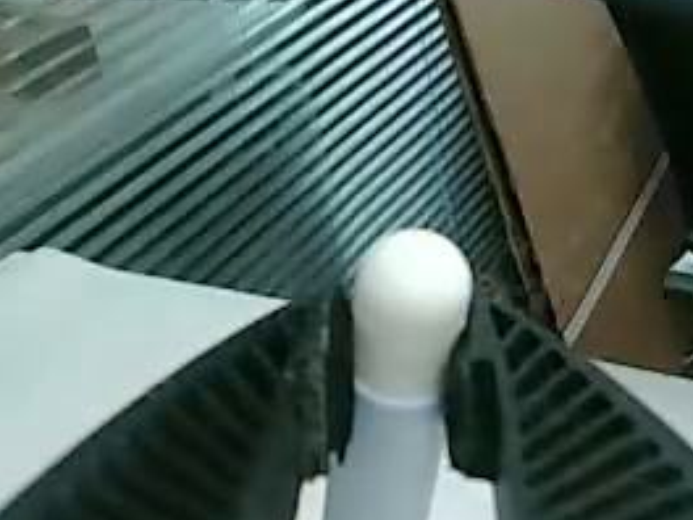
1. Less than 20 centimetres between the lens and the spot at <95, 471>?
yep
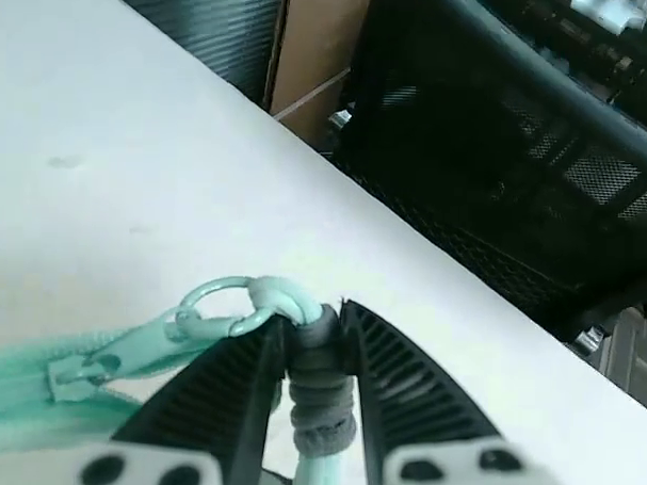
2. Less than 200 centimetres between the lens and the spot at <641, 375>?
yep
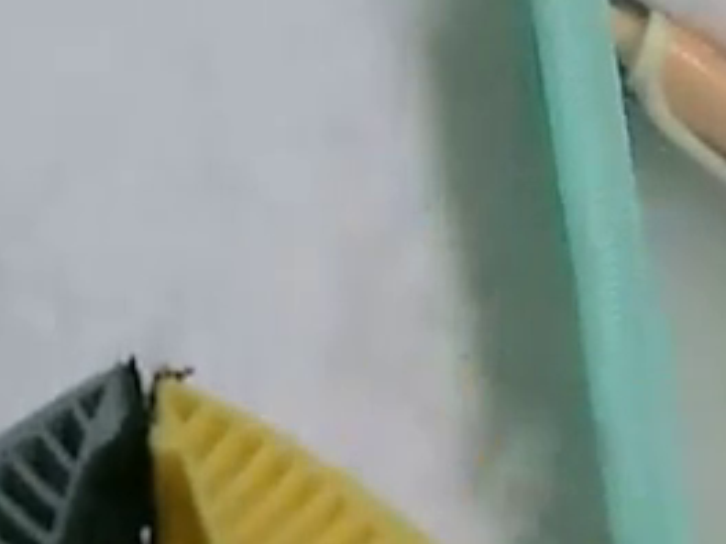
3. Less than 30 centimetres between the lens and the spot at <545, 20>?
yep
